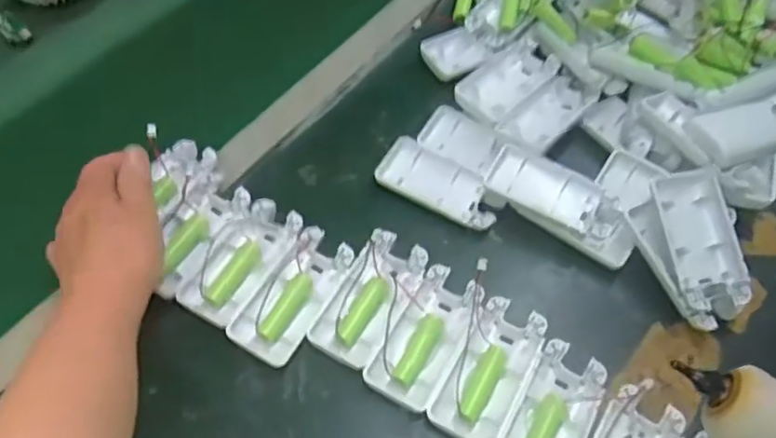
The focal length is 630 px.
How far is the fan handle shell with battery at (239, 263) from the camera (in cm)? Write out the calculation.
Edge pixels: (293, 211), (210, 323)
Real size ≈ 9.7 cm
Apparent size = sqrt((293 - 210)^2 + (323 - 211)^2) = 139 px
Depth = focal length * real size / apparent size = 630 * 9.7 / 139 = 44.0 cm
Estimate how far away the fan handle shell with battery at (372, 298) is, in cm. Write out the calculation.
Edge pixels: (418, 246), (342, 363)
Real size ≈ 9.4 cm
Apparent size = sqrt((418 - 342)^2 + (363 - 246)^2) = 140 px
Depth = focal length * real size / apparent size = 630 * 9.4 / 140 = 42.3 cm
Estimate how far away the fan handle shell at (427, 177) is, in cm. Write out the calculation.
Edge pixels: (382, 158), (496, 221)
Real size ≈ 9.8 cm
Apparent size = sqrt((496 - 382)^2 + (221 - 158)^2) = 130 px
Depth = focal length * real size / apparent size = 630 * 9.8 / 130 = 47.5 cm
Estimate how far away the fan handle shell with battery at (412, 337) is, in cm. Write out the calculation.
Edge pixels: (472, 281), (397, 403)
Real size ≈ 9.2 cm
Apparent size = sqrt((472 - 397)^2 + (403 - 281)^2) = 143 px
Depth = focal length * real size / apparent size = 630 * 9.2 / 143 = 40.5 cm
